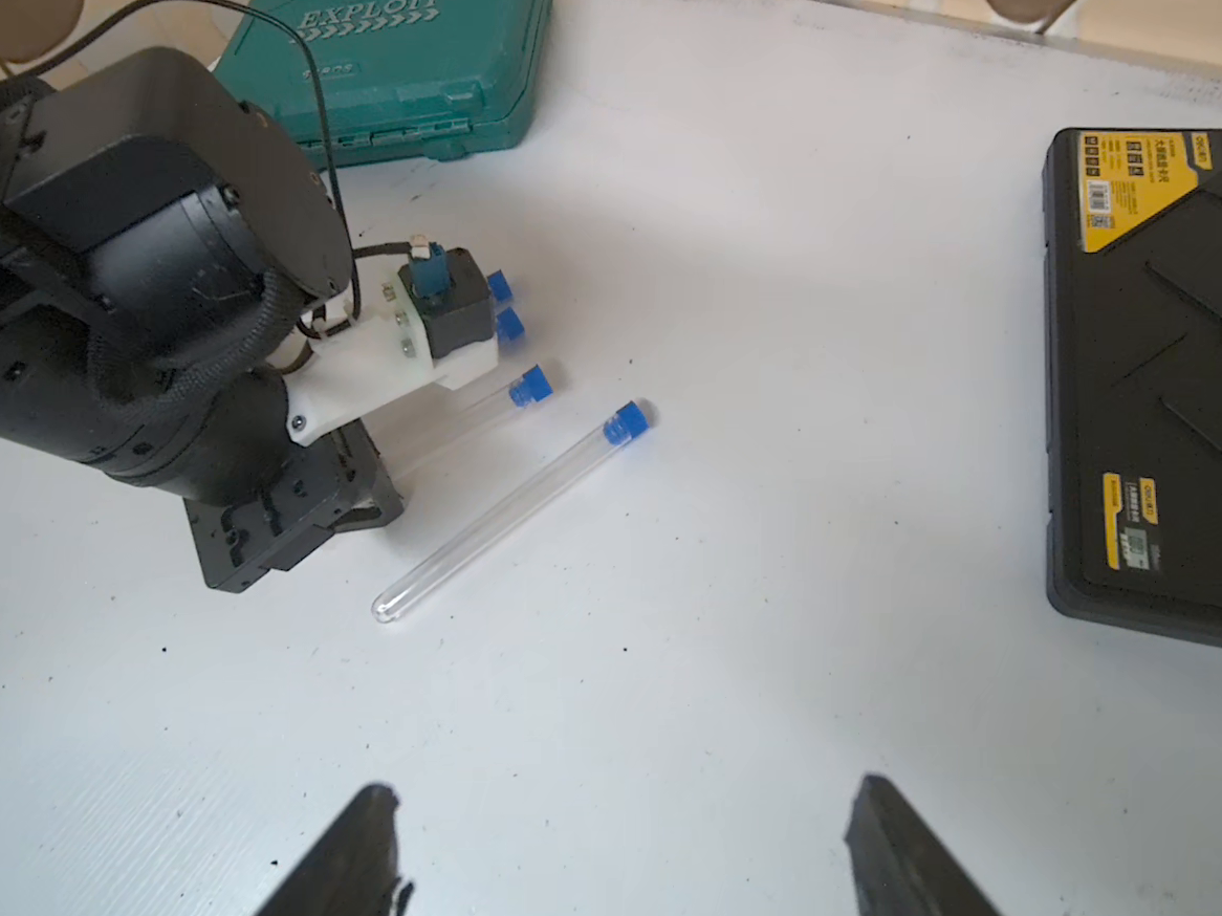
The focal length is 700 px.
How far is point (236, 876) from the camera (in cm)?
30.6
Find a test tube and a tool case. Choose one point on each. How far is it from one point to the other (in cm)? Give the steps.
Test tube: at (615, 434), depth ≈ 36.6 cm
Tool case: at (427, 37), depth ≈ 50.9 cm
Difference in the image plane ≈ 29.8 cm
Depth difference = 50.9 - 36.6 = 14.3 cm
Total distance = √(difference in the image plane² + depth difference²) = √(29.8² + 14.3²) = 33.1 cm
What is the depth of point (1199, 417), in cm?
29.5
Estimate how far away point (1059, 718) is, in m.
0.28
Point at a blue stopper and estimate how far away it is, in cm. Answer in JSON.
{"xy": [531, 387], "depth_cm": 39.5}
